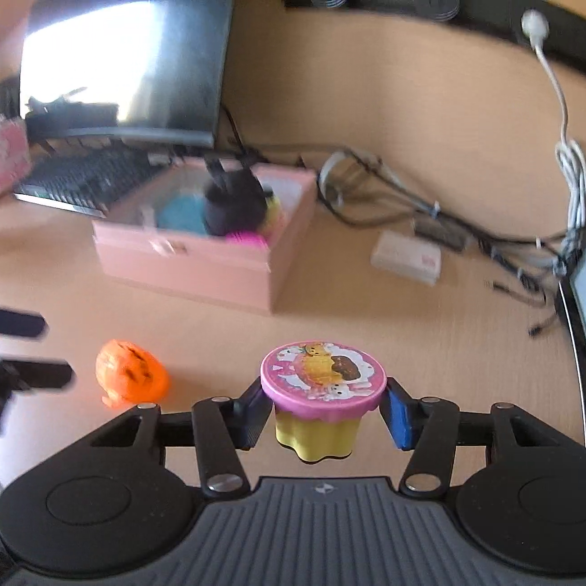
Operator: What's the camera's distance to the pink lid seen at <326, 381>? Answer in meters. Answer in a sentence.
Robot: I'd estimate 0.119 m.
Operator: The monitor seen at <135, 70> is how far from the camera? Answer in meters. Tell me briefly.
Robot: Maybe 0.378 m.
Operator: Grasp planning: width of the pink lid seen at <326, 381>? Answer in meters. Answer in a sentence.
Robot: It measures about 0.045 m.
